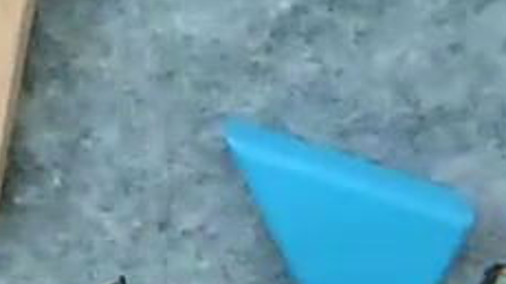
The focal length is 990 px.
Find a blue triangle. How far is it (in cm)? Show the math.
Pixel: (368, 234)
Opposite edges: (288, 267), (447, 188)
Size in the image = √((447 − 288)² + (267 − 188)²) = 178 px
True size ≈ 2.3 cm
Depth = focal length × true size ÷ size in the image = 990 × 2.3 ÷ 178 = 12.8 cm
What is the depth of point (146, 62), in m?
0.13
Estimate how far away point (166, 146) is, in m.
0.14
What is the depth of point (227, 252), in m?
0.14
